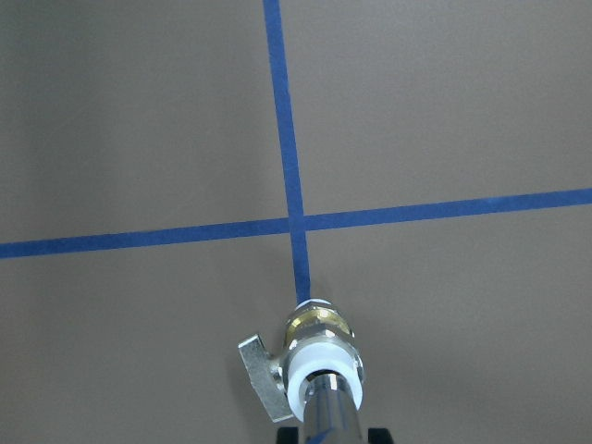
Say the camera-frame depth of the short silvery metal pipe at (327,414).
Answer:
15.9 centimetres.
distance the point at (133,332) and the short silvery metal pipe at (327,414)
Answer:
17.6 centimetres.
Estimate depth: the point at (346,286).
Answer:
28.2 centimetres.
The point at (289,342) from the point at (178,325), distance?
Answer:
10.4 centimetres.
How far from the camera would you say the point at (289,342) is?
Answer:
21.5 centimetres.
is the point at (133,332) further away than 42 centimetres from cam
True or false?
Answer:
False.
